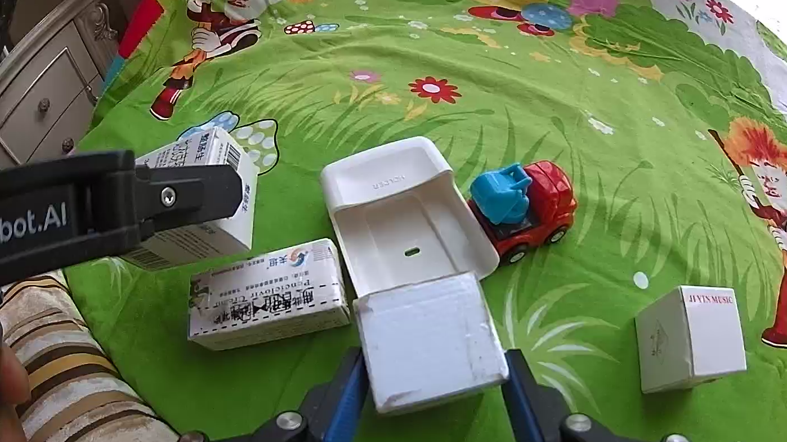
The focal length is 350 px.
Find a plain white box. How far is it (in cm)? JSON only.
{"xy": [431, 343], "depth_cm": 11.0}
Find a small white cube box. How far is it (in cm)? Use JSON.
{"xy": [693, 337], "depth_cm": 11.0}
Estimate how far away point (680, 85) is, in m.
0.259
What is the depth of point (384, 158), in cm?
16.6
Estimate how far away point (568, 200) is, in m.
0.155
